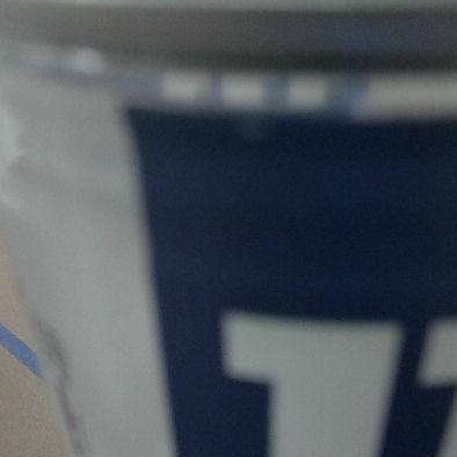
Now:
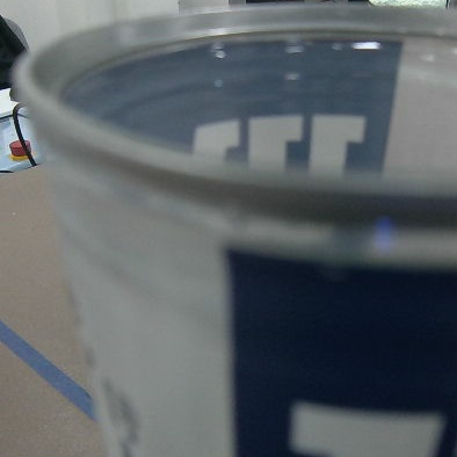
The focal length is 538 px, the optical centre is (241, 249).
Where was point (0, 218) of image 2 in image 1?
out of view
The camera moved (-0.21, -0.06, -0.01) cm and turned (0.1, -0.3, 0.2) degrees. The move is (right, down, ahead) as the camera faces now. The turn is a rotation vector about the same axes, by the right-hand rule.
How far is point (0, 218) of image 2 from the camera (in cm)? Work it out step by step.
In image 1: out of view, so can't triangulate
Depth ≈ 46.9 cm
